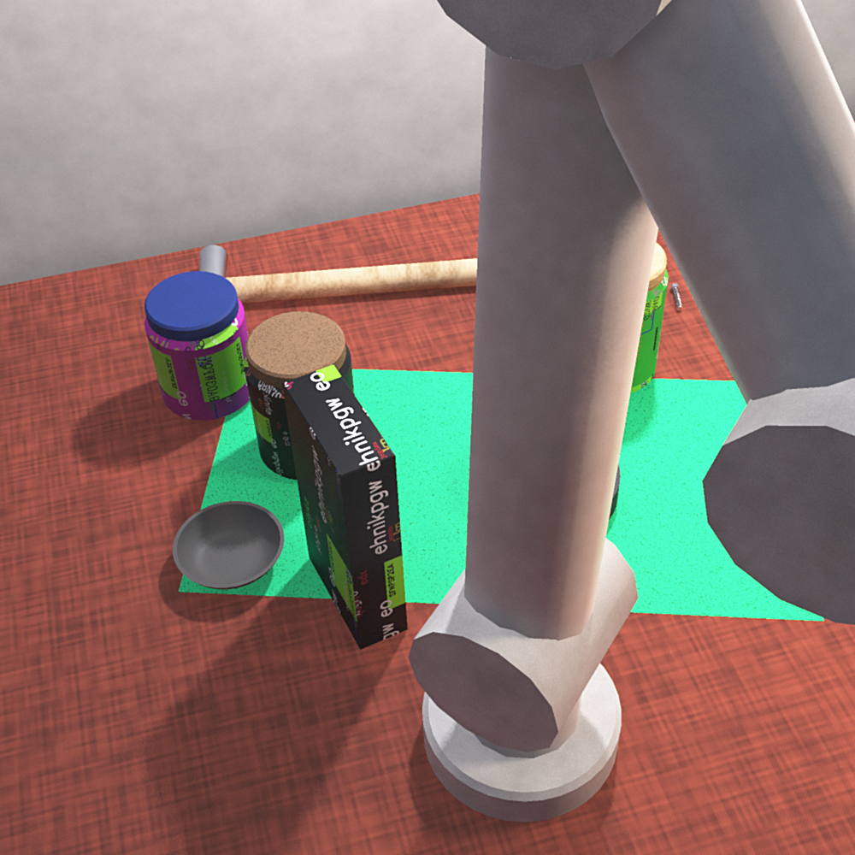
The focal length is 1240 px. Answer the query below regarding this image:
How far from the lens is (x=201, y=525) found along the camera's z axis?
95.2 centimetres

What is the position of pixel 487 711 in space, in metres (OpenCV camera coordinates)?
(0.035, 0.166, 0.723)

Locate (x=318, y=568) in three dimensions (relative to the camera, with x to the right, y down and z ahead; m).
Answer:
(-0.081, 0.105, 0.922)

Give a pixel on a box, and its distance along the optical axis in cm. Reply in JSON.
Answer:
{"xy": [348, 504], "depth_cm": 77.2}

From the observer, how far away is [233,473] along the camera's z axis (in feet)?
3.306

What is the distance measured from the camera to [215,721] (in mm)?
847

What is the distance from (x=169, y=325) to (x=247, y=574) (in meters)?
0.208

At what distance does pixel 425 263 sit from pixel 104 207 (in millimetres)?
456

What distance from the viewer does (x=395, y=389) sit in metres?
1.071

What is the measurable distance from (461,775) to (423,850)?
53 millimetres

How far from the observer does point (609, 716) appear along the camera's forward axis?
801 millimetres

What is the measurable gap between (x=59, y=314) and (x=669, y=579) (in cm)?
61.4

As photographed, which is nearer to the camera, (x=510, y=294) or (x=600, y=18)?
(x=600, y=18)

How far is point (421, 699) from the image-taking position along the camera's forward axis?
0.854 metres

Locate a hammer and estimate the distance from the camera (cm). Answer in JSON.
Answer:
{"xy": [341, 279], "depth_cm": 114.3}

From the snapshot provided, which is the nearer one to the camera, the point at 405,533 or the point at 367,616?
the point at 367,616

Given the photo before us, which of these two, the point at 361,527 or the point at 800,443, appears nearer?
the point at 800,443

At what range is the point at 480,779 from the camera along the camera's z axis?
0.773 m

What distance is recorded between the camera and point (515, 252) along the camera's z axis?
1.643 ft
